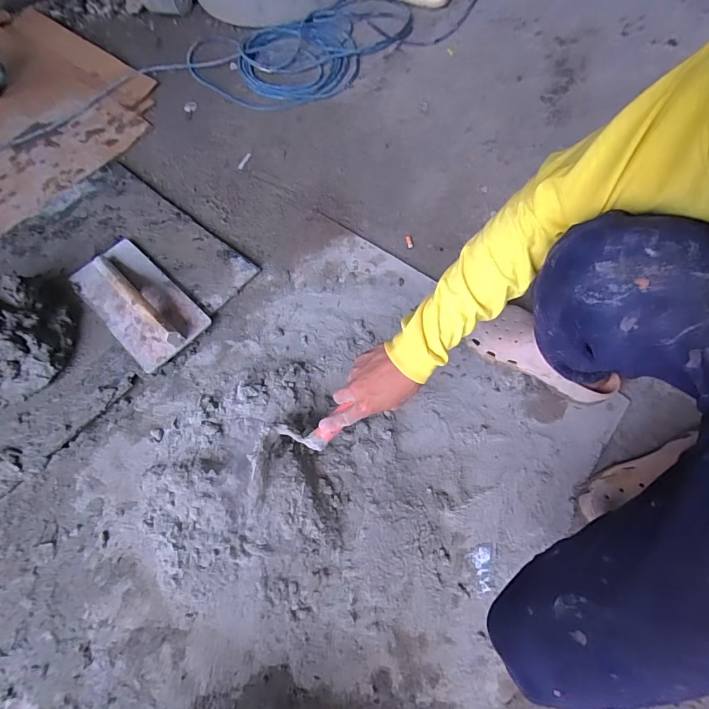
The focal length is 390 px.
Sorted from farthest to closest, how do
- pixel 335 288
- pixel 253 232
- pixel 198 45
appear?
1. pixel 198 45
2. pixel 253 232
3. pixel 335 288

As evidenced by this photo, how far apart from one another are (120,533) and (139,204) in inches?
27.43

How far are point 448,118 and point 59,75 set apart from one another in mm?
1064

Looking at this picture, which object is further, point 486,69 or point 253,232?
point 486,69

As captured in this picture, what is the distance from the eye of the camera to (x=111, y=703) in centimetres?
53.1

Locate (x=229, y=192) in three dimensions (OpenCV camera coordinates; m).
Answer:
(-0.294, -0.382, 0.921)

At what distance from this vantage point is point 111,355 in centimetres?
74.4

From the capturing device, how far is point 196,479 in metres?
0.597

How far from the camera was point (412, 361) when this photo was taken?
46.1cm

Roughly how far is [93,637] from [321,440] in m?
0.439

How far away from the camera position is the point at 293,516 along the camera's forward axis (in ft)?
1.716

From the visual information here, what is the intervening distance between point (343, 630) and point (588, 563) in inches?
13.27

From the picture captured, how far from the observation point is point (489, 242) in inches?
15.95

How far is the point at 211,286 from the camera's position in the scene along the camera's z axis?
0.797 metres

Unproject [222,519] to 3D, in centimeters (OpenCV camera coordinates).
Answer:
(-19.3, 24.2, 57.0)

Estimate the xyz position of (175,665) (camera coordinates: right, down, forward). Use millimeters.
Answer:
(-250, 435, 546)

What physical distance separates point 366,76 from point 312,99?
0.166 m

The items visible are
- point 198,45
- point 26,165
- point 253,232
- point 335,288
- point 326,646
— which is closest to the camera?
point 326,646

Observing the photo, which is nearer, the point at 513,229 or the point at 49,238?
the point at 513,229

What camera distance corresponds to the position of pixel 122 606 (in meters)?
0.575

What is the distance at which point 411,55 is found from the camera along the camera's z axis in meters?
1.063

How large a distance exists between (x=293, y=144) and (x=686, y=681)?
43.58 inches

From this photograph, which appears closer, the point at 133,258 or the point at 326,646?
the point at 326,646
